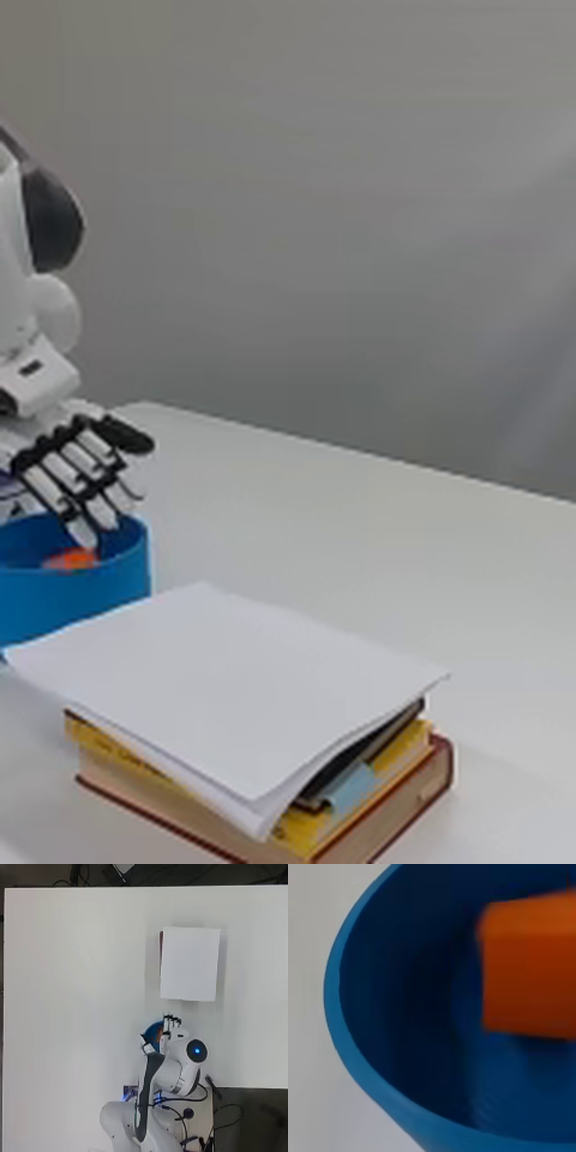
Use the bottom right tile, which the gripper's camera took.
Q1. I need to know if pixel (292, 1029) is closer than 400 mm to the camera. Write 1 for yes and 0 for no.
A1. 1

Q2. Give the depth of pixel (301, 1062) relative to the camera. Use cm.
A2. 26.0 cm

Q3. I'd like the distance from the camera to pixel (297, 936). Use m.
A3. 0.341 m

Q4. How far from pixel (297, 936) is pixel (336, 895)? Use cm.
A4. 5.9 cm

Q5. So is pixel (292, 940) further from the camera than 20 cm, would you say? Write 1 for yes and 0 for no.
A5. 1

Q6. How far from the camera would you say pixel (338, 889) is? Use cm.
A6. 36.6 cm

